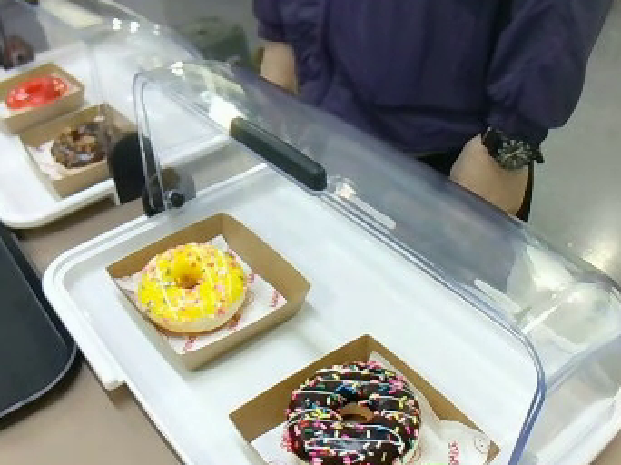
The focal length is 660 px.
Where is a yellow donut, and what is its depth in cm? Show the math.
Position in the image: (193, 286)
Endpoints: (137, 288), (246, 288)
Apparent span = 246 − 137 = 109 px
Actual span ≈ 9.4 cm
Distance = focal length × actual span / apparent span = 660 × 9.4 / 109 = 56.9 cm
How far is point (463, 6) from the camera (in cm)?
64.1
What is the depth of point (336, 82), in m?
0.794
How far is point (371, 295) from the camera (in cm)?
57.5
